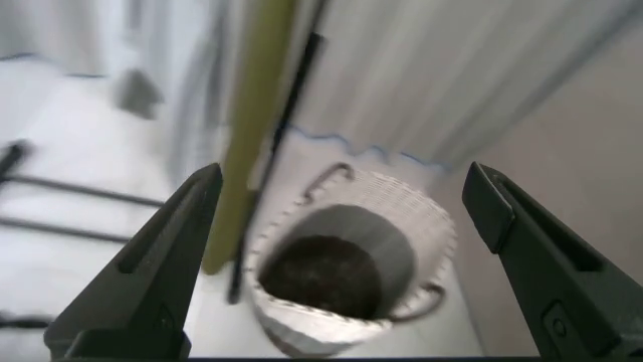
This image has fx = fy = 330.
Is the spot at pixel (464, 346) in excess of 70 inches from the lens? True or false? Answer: false
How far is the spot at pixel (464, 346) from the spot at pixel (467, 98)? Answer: 39.0 inches
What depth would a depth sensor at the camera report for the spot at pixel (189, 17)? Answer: 13.9 inches
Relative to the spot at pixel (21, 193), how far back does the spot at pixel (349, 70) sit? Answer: 14.1 inches
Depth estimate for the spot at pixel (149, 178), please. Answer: 44.5 inches
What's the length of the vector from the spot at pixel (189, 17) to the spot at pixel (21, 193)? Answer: 38.5 inches
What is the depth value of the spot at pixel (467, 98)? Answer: 55.6 inches
